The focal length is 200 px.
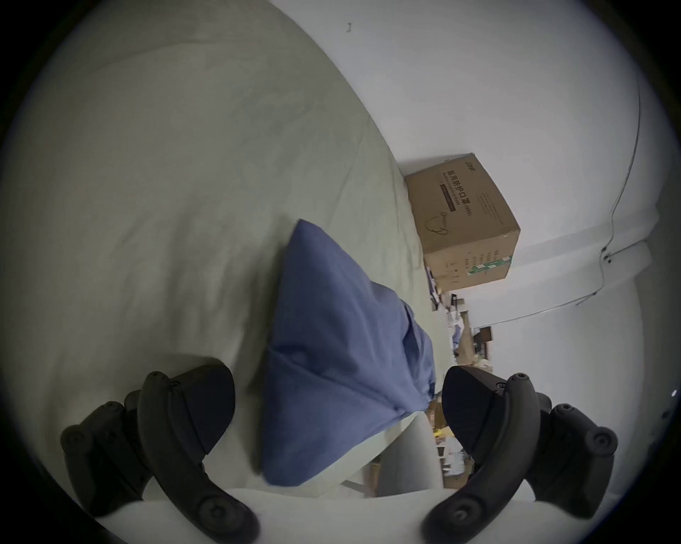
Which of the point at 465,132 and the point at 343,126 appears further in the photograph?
the point at 465,132

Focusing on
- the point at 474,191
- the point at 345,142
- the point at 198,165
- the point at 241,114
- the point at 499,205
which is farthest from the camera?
the point at 474,191

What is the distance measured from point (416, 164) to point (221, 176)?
1269 millimetres

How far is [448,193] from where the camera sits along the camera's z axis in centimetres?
92.6

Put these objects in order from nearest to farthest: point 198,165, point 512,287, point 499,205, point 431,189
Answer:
1. point 198,165
2. point 499,205
3. point 431,189
4. point 512,287

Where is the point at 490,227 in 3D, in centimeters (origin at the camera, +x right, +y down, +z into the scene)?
(67.2, -20.6, 73.2)

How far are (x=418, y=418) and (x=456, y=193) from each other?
1023mm

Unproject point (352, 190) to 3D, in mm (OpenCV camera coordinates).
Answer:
(15, -115, 264)

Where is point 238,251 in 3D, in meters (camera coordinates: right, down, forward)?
(-0.055, -0.012, 0.099)

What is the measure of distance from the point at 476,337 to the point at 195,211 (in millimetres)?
2879

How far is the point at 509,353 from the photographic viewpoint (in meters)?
2.263

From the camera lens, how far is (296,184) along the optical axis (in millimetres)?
157

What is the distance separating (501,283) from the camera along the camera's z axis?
2.181 meters

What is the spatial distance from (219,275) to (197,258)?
0.044ft

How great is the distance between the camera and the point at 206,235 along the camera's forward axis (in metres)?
0.083

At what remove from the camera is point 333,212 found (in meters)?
0.201

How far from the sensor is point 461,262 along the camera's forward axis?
0.901 metres

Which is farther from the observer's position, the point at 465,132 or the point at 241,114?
the point at 465,132

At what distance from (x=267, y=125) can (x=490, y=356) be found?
3644 mm

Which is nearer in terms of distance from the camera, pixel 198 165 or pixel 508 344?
pixel 198 165

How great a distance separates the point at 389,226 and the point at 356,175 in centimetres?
14.5

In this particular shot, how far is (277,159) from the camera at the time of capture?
14.1 cm

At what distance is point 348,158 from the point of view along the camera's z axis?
11.51 inches
